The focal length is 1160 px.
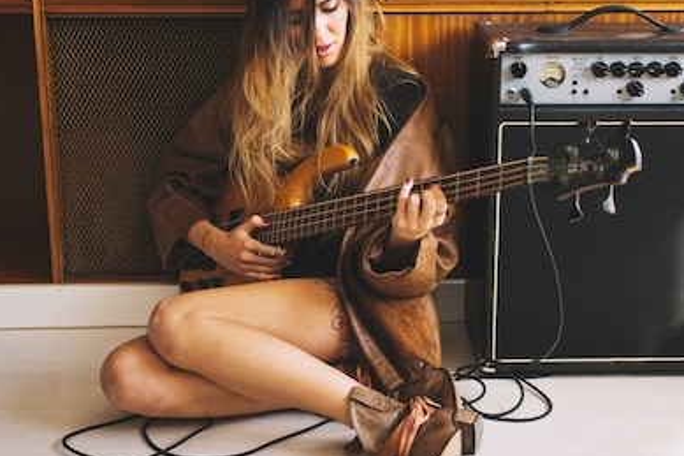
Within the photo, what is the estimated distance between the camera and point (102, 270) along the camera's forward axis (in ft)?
7.83

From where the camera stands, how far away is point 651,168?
2.00m

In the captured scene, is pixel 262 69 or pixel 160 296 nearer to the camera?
pixel 262 69

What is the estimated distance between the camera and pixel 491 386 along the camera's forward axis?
2.10 metres

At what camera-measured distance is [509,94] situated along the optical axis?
78.6 inches

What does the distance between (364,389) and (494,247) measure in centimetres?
41

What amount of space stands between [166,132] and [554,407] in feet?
3.06

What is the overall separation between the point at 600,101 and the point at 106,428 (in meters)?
1.00

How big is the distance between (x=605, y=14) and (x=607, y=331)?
1.98ft

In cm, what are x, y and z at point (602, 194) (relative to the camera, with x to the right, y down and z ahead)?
(45, -6, 202)

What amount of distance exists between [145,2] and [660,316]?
3.66 ft

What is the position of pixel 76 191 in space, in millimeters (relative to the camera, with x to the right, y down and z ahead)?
(-531, -74, 2326)

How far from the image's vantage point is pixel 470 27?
2.22 m

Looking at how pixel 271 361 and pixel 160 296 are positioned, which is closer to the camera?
pixel 271 361

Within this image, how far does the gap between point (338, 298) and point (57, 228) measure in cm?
70

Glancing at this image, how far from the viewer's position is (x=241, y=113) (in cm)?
199

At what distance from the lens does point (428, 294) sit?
1.96 m

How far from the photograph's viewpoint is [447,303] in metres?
2.43

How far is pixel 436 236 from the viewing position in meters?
1.94

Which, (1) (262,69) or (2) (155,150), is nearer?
(1) (262,69)

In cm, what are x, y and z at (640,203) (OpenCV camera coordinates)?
(52, -4, 202)
